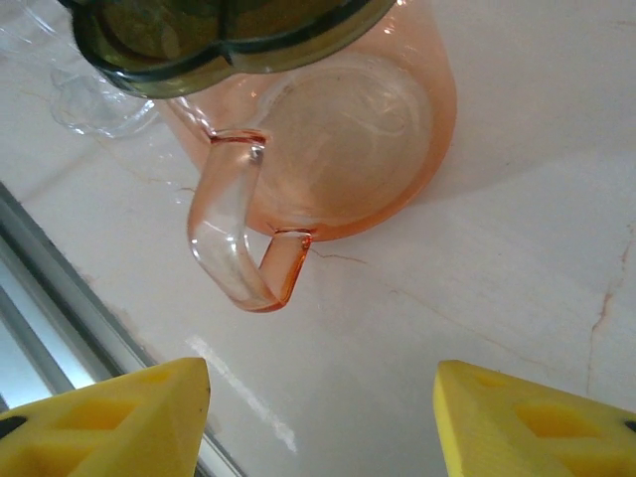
Give me the depth of the pink server at x=348, y=129. 0.163m
If you measured straight from the point at x=543, y=256 to the pink server at x=348, y=129 with a ruler, what would you get? 0.088m
Pick the farther one: the point at x=40, y=409 or the point at x=45, y=375. The point at x=45, y=375
How much distance separates the camera from the point at x=543, y=256? 0.130m
Can you tell how far the point at x=229, y=455 is from the camera? 0.142m
Tell me if the point at x=289, y=227 is beyond 0.07m from the camera. Yes
Of the two, the point at x=97, y=108 and the point at x=397, y=333, which is closest to the camera? The point at x=397, y=333
